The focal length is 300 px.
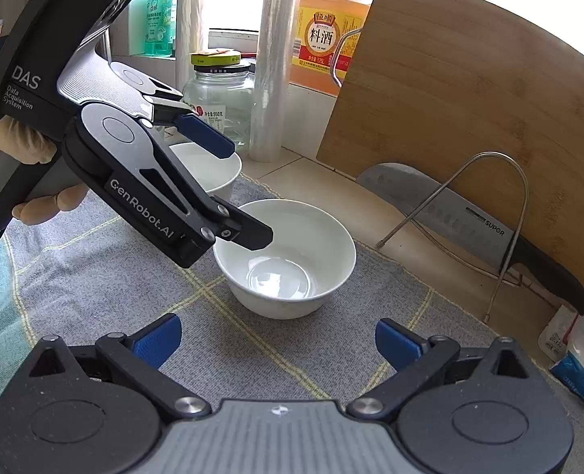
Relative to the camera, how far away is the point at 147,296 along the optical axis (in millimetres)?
228

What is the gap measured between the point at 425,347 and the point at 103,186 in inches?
5.15

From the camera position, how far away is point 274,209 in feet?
0.862

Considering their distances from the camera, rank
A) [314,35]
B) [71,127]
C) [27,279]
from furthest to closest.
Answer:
[314,35]
[27,279]
[71,127]

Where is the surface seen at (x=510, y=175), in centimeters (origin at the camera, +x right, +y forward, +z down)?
(20.9, 22.8, -6.1)

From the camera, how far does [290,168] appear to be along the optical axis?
1.377ft

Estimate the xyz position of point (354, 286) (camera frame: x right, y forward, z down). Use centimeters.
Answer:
(5.7, 27.0, 4.5)

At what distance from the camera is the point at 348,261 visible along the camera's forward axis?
0.741 ft

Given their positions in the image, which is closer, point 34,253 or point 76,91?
point 76,91

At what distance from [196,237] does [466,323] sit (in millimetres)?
263

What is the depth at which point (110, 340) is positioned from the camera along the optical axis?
79 mm

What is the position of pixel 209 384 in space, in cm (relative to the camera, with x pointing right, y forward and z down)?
(-5.7, 18.4, 10.2)

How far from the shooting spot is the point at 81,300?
20.9cm

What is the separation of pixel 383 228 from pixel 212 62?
1.018ft

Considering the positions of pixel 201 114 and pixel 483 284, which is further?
pixel 201 114

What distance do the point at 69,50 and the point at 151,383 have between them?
0.407 feet

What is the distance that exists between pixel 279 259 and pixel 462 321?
0.190 metres

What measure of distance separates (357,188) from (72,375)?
0.392 metres

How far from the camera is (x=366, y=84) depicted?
0.280 m

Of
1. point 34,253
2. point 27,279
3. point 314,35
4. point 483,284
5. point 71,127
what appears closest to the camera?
point 71,127

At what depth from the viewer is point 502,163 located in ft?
0.755

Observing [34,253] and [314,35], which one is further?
[314,35]

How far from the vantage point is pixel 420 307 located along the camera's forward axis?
0.261 metres
